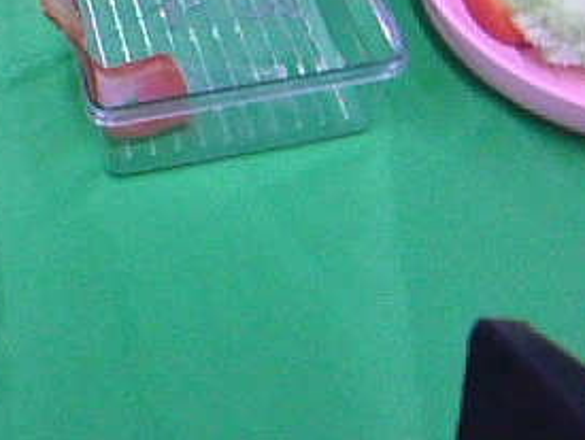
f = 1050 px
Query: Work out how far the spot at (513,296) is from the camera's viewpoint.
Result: About 43.1 centimeters.
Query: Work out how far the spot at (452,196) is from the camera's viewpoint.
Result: About 45.4 centimeters.
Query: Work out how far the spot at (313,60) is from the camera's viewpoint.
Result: About 48.9 centimeters.
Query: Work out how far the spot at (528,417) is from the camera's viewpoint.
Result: About 10.6 centimeters.
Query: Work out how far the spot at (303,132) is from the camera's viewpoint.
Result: About 45.5 centimeters.
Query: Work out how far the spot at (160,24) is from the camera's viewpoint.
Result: About 49.3 centimeters.
